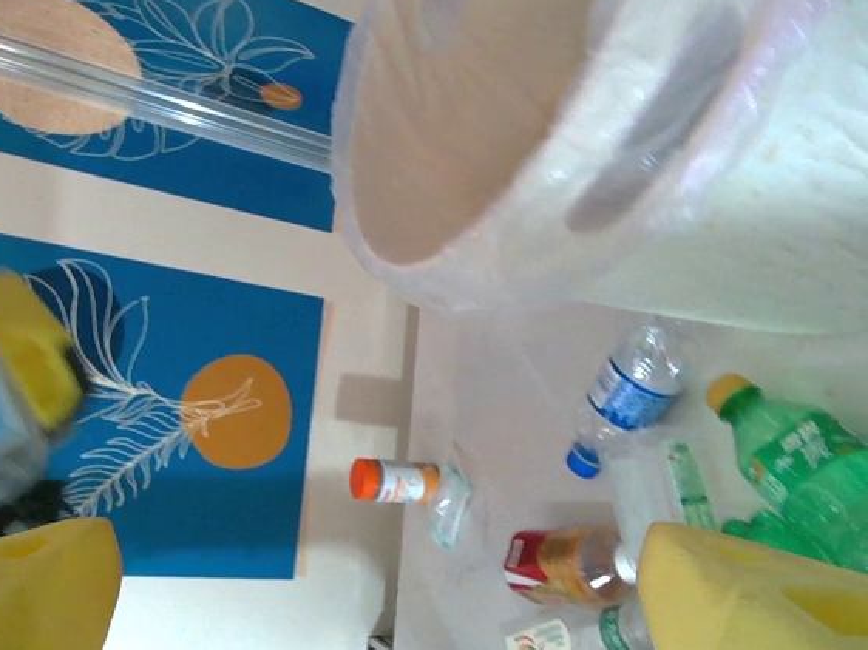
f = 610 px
claw tip to the yellow-capped green bottle at x=800, y=459 distance: 0.345 m.
forward gap from the fingertips along the gripper's axis to the blue Pocari Sweat bottle at x=640, y=382: 0.328 m.
the blue Pocari Sweat bottle at x=640, y=382 left/right from fingers: Right 0.201 m.
